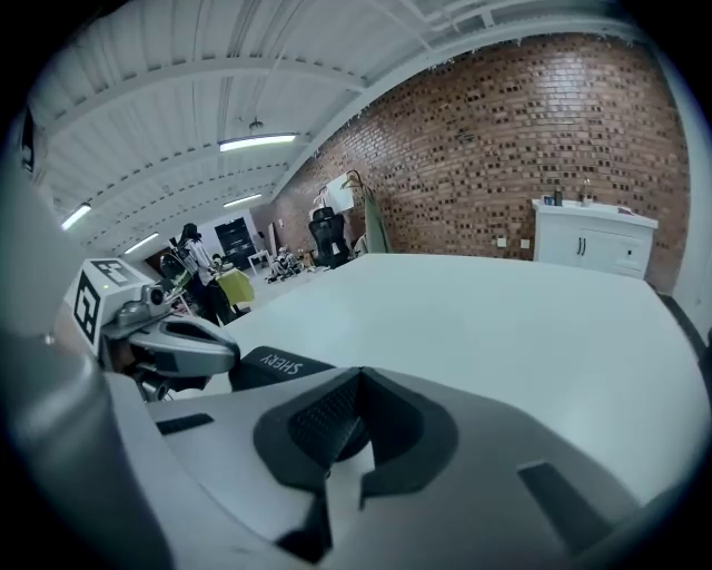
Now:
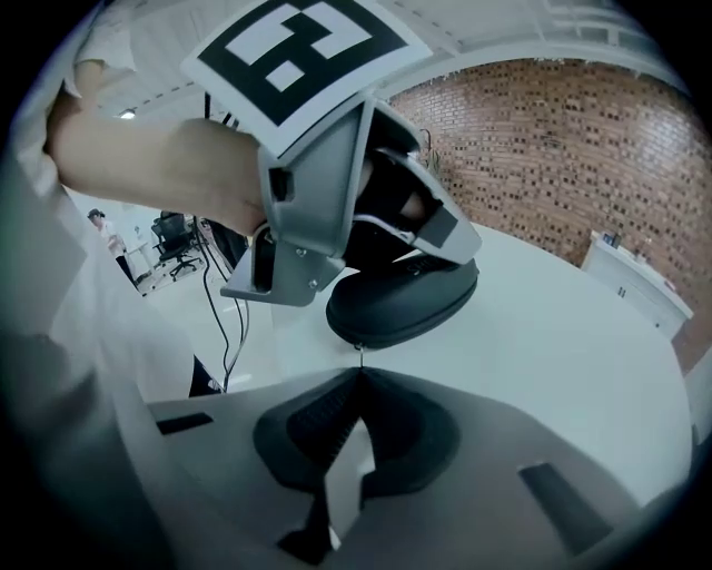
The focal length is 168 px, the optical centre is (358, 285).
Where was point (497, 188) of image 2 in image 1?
[432, 200]
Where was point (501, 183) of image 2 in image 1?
[434, 194]
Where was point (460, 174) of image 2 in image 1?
[396, 199]
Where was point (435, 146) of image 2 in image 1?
[367, 182]
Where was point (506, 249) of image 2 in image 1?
[414, 275]
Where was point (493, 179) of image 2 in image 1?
[426, 193]
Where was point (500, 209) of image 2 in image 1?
[441, 218]
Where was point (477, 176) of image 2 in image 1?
[411, 196]
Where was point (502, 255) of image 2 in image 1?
[406, 285]
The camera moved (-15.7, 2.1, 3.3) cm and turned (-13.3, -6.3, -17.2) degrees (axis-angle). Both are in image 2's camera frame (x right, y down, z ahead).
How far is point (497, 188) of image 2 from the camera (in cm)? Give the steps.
Same point in image 1: (432, 200)
Lens distortion: too large to triangulate
Depth by eye ~ 138.5 cm
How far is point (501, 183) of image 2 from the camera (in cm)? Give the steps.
Same point in image 1: (434, 194)
Lens distortion: too large to triangulate
Depth by eye ~ 132.5 cm
